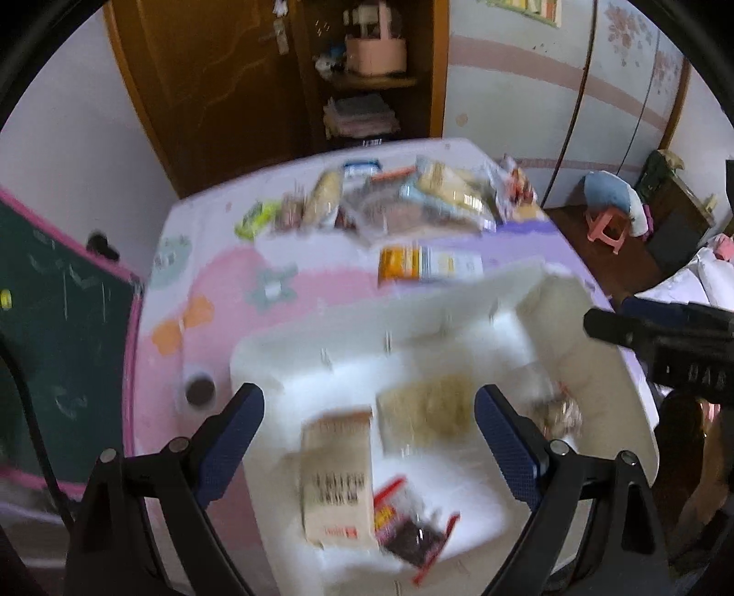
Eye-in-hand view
Prompt: Is the tan cracker packet located at column 337, row 477 further away from the camera than the orange packet located at column 427, row 264? (Y/N)
Response: N

Prompt: Tell me the distance from the viewpoint to the point at column 262, row 144. Measure in inches. Round it. Number only.
Response: 50

Prompt: Estimate the real-world distance between the small wrapped sweet located at column 562, row 413 and the white tray located at column 367, row 330. Measure in inches. Round it. Number only.
Response: 8

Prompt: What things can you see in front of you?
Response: I can see a white bin holding a few packets, more packets on a patterned table, a green board, a small stool, and wooden and pale cabinet doors.

Prompt: Which object, the point at column 180, row 108 or the small wrapped sweet located at column 562, row 413, has more distance to the camera?
Response: point at column 180, row 108

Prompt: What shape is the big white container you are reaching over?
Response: Rectangular with rounded corners

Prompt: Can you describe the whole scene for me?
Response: My dark gripper fingers are open over a white bin that holds several packaged items. The bin is on a table with a pastel flower pattern, and more packets are gathered toward the table's far side. Behind it are a brown wooden door, open shelves and pale cabinet doors, with a green board on the left.

